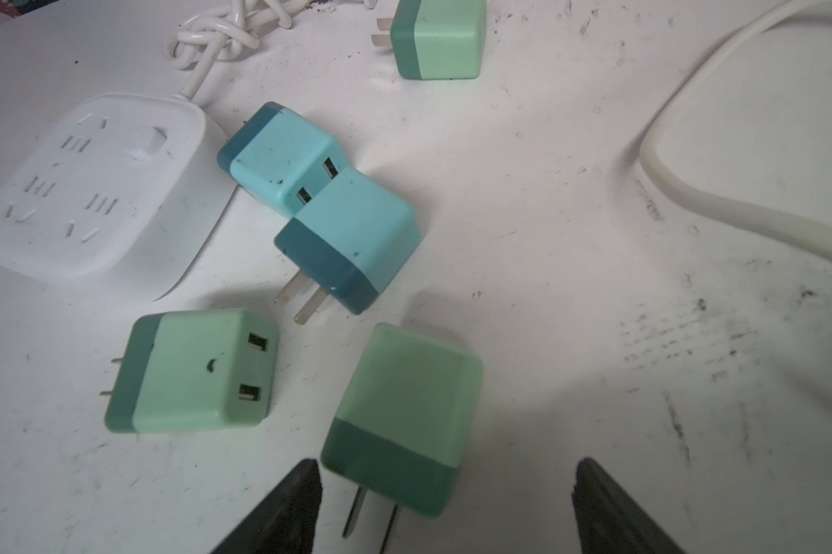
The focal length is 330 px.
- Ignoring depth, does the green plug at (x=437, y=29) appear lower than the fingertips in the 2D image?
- No.
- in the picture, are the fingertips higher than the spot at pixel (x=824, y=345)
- No.
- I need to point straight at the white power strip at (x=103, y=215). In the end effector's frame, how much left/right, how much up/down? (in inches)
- Go 5.8 in left and 1.9 in up.
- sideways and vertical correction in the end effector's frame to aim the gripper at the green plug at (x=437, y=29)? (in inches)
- You'd move 0.1 in left and 4.8 in up.
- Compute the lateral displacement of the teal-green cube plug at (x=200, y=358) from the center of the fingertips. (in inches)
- 3.4 in left.
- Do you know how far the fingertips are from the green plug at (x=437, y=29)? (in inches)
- Distance is 7.2 in.
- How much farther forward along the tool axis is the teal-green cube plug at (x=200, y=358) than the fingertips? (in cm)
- 3.3 cm forward.
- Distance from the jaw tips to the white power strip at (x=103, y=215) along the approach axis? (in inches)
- Approx. 3.2 in.
